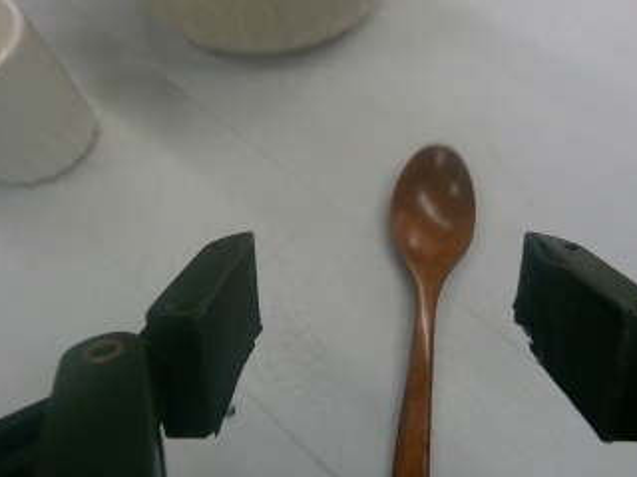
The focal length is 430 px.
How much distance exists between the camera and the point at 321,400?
18.5 cm

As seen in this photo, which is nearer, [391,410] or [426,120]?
[391,410]

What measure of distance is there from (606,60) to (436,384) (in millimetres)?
228

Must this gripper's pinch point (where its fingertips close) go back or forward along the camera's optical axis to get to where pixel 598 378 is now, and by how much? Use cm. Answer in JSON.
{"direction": "back", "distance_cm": 3.9}

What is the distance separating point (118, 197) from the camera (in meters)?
0.23

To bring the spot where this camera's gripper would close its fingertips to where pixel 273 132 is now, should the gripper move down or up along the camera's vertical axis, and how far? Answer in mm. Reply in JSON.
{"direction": "up", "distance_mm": 68}

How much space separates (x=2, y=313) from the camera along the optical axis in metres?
0.21

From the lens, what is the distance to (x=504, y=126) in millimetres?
239

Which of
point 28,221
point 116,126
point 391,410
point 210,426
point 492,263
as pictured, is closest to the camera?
point 210,426

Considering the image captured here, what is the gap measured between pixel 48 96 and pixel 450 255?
0.651 feet

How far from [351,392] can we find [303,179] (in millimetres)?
109

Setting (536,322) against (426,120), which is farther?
(426,120)

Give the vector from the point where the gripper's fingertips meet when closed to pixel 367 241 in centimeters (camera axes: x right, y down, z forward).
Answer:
(0.8, -0.7, 10.3)

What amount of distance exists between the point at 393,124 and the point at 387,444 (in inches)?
6.47

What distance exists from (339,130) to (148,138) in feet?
0.35

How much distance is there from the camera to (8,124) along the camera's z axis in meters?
0.20

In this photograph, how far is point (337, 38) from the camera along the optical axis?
0.27 meters

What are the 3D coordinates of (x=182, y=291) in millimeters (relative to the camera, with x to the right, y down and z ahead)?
(-24, 9, 78)

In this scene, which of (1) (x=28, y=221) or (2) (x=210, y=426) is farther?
(1) (x=28, y=221)

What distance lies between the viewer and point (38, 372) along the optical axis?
0.644 feet

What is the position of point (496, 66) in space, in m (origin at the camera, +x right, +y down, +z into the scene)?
(0.109, -0.105, 0.257)

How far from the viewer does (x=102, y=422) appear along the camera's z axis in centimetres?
5.6

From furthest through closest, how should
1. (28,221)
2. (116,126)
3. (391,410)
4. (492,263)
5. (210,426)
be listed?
(116,126) → (28,221) → (492,263) → (391,410) → (210,426)

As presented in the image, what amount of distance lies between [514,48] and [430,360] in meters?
0.20

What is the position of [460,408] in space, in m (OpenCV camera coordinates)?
(0.061, 0.073, 0.181)

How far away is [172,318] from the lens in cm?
7.1

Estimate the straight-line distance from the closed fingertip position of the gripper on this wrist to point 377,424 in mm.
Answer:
99
